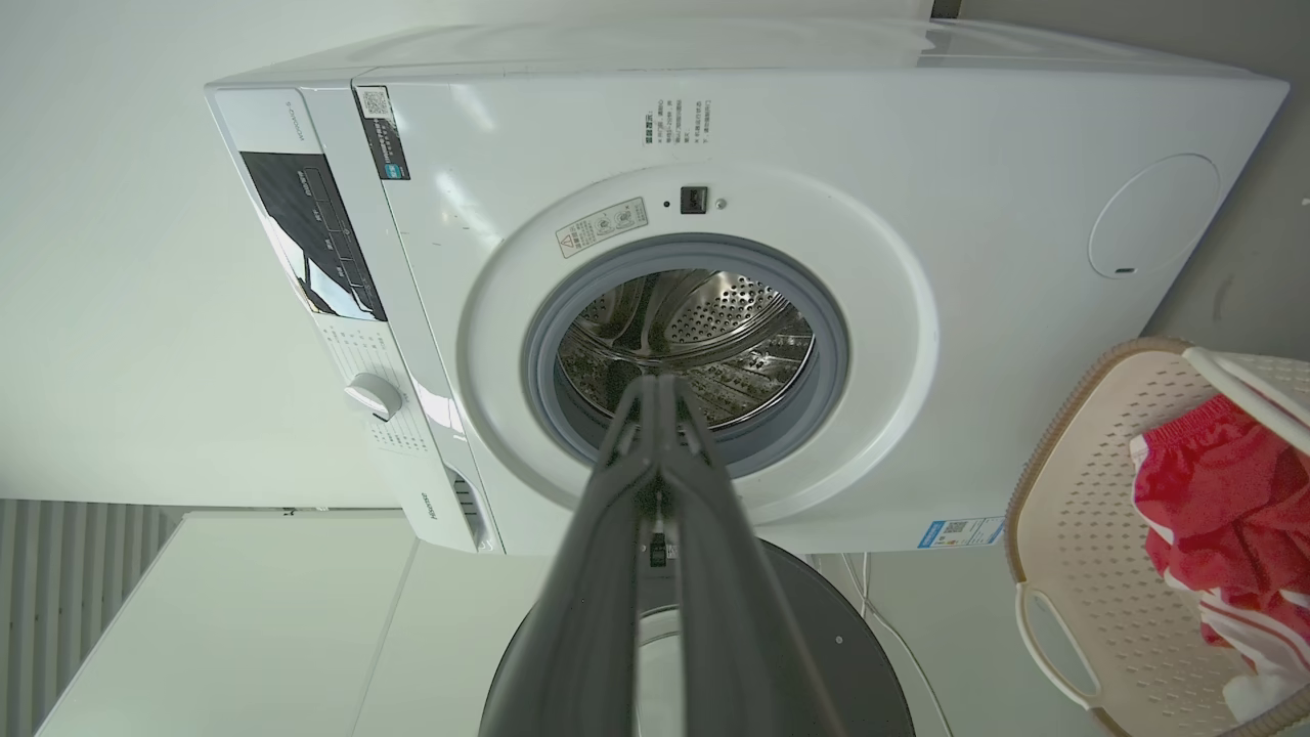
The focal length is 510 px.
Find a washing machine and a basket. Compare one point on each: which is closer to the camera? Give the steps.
Washing machine: pixel (847, 216), depth ~ 42.5 cm
Basket: pixel (1076, 528), depth ~ 50.7 cm
Compare the depths: 42.5 < 50.7
Closer to the camera: washing machine
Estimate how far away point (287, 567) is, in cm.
207.5
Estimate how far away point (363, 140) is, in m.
0.38
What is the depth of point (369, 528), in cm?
219.5
